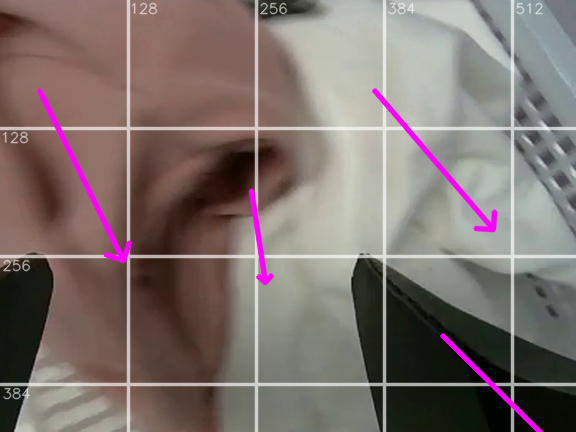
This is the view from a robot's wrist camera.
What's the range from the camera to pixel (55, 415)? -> Around 23.1 centimeters.
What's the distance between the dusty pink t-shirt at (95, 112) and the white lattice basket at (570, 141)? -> Somewhere around 18.5 centimeters.
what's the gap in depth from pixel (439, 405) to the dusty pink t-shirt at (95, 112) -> It's 9.5 centimeters farther away.
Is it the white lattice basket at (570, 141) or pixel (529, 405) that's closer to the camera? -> I'd say pixel (529, 405).
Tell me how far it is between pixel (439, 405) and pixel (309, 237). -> They're about 11.1 centimeters apart.
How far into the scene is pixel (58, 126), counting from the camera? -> I'd say 19.4 centimeters.
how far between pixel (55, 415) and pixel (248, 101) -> 15.8 centimeters or so.
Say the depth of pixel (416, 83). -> The camera is 19.5 centimeters from pixel (416, 83).
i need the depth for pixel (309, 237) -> 20.3 centimeters, roughly.
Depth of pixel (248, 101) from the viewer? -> Depth: 17.8 centimeters.
